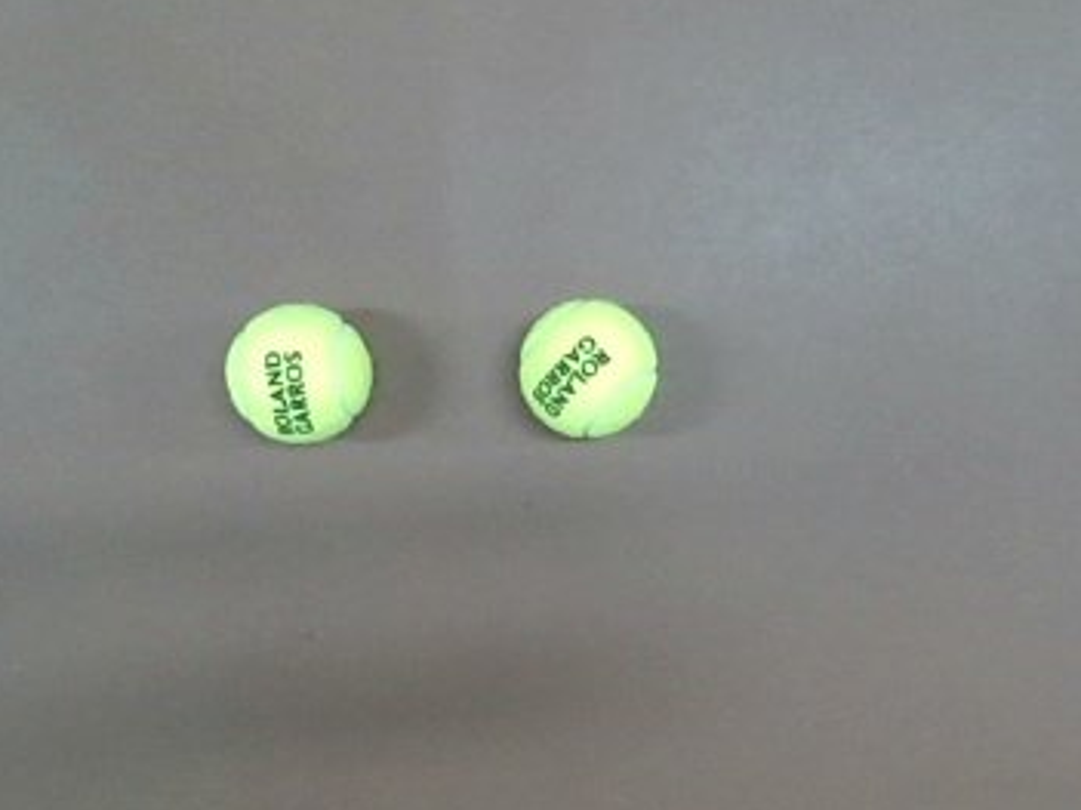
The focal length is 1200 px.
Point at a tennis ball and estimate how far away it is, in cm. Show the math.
Location: (589, 355)
Edges: (589, 300), (589, 435)
Size in the image = 435 − 300 = 135 px
Physical size ≈ 6.5 cm
Distance from the camera = focal length × physical size / size in the image = 1200 × 6.5 / 135 = 57.8 cm
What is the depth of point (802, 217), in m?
0.62
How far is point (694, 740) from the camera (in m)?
0.66
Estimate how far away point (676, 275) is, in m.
0.62
